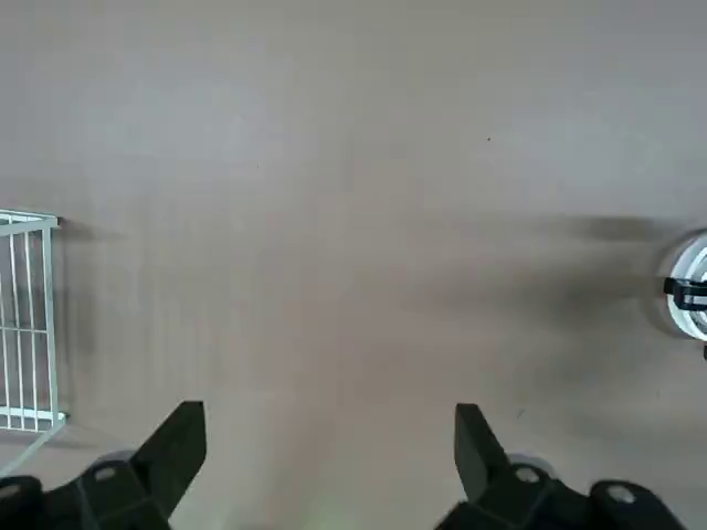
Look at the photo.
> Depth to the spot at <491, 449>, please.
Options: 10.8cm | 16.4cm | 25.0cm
10.8cm
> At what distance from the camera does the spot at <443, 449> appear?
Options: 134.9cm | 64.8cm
64.8cm
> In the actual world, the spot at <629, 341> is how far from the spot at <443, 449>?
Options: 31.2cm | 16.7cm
31.2cm
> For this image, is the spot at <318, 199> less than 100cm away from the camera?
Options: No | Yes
Yes
